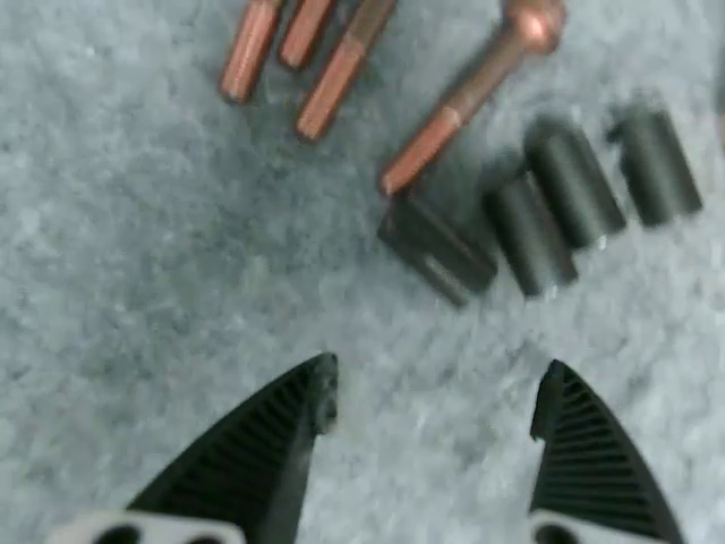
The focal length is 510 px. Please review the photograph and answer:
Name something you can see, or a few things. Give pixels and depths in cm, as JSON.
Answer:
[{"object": "bolts", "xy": [470, 95], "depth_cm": 15.4}]

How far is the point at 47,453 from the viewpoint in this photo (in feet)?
0.468

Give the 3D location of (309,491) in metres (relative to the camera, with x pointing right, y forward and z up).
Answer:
(-0.020, 0.152, -0.065)

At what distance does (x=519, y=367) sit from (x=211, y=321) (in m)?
0.096

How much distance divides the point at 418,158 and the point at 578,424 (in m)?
0.086

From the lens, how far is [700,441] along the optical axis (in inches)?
6.72

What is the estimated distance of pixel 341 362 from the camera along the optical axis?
15.5cm

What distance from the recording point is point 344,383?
0.507 ft

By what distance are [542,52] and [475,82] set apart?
0.079 ft

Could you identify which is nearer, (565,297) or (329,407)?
(329,407)

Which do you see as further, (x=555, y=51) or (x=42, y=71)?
(x=555, y=51)

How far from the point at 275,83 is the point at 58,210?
0.072m

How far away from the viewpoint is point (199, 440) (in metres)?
0.091

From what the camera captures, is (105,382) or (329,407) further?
(105,382)

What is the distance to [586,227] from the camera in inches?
5.98

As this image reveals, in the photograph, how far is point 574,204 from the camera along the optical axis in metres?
0.152

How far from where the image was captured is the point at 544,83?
0.543 feet

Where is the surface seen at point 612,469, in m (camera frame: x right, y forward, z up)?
(0.043, 0.092, -0.036)
